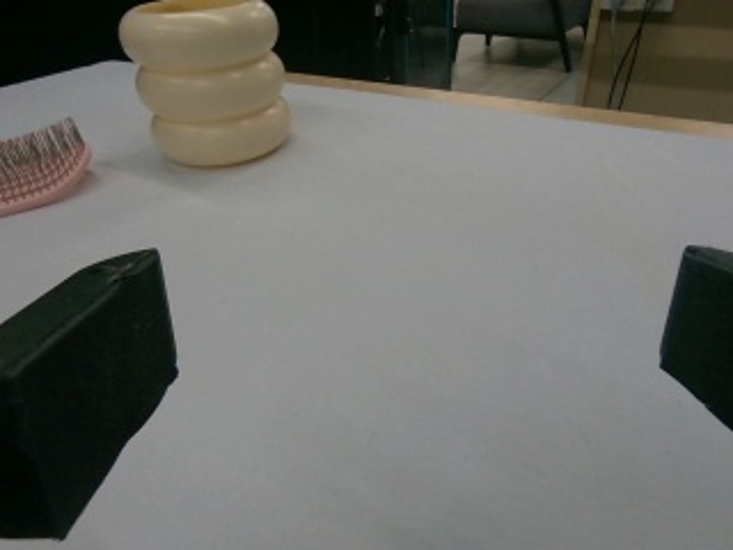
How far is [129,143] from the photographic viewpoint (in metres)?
0.410

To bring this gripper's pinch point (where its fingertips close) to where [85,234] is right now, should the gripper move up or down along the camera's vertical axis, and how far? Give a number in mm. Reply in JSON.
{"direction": "up", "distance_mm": 29}

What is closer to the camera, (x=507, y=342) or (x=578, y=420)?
(x=578, y=420)

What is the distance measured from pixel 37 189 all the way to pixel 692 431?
376mm

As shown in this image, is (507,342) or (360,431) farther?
(507,342)

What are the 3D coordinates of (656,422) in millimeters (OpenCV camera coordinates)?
(95, 49, 160)

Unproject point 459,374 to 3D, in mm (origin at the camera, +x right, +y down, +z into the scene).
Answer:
(35, 37, 184)

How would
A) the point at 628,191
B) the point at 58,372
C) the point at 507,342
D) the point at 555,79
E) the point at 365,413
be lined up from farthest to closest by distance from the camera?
the point at 555,79, the point at 628,191, the point at 507,342, the point at 365,413, the point at 58,372

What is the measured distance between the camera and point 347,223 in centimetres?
28.4

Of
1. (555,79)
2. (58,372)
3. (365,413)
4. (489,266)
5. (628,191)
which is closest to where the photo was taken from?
(58,372)

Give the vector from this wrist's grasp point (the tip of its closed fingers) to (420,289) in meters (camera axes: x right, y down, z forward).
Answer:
(0.013, 0.000, 0.117)

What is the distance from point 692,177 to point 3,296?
38.8cm

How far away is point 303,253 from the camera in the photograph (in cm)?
26.2

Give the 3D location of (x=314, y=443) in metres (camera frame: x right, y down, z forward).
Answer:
(-0.017, 0.056, 0.165)

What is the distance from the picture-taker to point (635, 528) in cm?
13.3

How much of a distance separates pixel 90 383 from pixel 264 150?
1.019 ft

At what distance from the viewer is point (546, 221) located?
0.888 feet

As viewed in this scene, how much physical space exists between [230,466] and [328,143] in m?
0.282

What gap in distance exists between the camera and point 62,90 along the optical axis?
565 millimetres

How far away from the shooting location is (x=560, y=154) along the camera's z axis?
34.2 centimetres

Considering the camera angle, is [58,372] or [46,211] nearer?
[58,372]

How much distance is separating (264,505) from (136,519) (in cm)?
3.8

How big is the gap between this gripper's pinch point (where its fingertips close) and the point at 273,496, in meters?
0.082

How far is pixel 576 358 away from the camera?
186 millimetres

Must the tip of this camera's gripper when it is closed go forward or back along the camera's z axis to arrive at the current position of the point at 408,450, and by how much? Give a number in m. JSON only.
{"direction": "forward", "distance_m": 0.048}

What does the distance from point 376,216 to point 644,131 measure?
230 millimetres

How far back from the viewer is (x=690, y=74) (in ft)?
4.061
